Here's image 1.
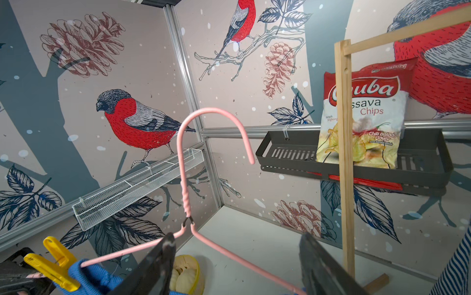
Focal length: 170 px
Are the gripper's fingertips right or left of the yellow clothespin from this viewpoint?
Right.
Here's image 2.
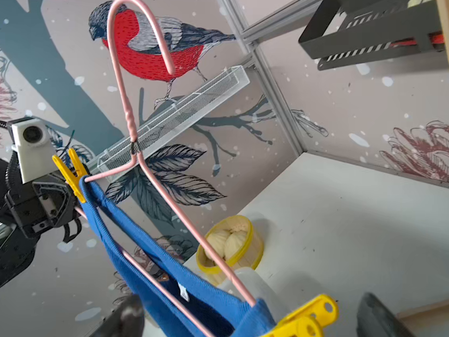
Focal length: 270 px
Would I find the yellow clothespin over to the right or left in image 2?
Right.
